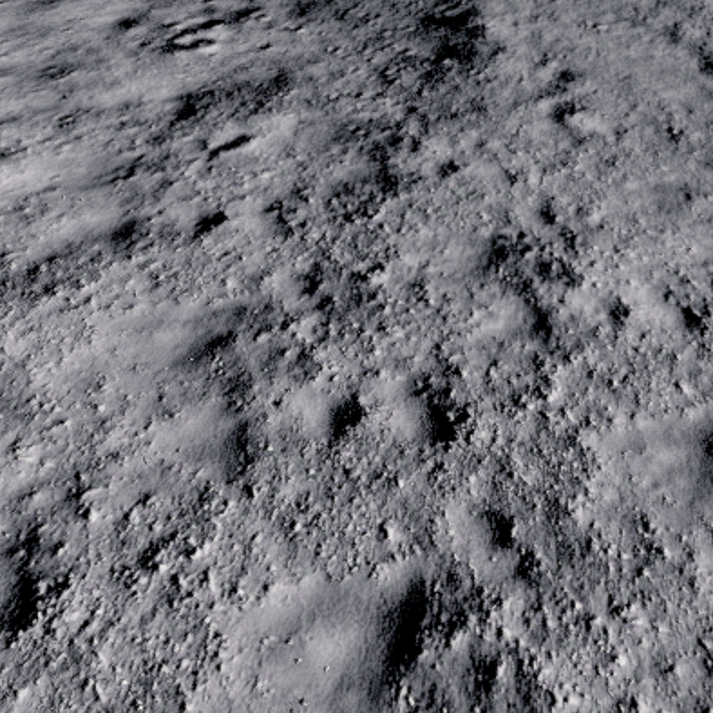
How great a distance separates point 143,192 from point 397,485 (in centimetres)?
628

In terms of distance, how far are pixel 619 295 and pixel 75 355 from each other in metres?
6.94

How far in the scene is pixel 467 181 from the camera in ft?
32.9

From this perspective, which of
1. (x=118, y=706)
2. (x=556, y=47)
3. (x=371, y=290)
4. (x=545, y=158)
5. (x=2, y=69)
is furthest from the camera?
(x=556, y=47)

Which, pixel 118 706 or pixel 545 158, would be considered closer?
pixel 118 706

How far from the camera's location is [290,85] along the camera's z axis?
40.5 feet

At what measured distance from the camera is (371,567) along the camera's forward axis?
16.2 feet

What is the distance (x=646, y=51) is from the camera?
1436 cm

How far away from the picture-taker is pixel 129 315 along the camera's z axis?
728 cm

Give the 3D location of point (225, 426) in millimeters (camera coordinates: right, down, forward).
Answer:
(-1341, 761, 6087)

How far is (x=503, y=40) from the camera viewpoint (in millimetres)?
14616

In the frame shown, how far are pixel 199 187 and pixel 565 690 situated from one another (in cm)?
840

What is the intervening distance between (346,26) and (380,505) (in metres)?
13.1

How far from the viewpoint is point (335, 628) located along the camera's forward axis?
4552 mm

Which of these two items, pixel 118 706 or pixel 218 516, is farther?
pixel 218 516

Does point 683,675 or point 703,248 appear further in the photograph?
point 703,248

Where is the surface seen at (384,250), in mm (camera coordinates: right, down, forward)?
(433, -1443, 8493)

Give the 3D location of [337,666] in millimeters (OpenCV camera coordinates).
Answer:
(-148, 2469, 4329)

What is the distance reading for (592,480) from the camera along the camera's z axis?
5687 mm

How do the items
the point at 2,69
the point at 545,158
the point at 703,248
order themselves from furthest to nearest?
1. the point at 2,69
2. the point at 545,158
3. the point at 703,248

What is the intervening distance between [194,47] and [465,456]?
1152 centimetres

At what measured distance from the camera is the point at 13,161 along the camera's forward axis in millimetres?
9766

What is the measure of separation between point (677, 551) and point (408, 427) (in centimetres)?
291
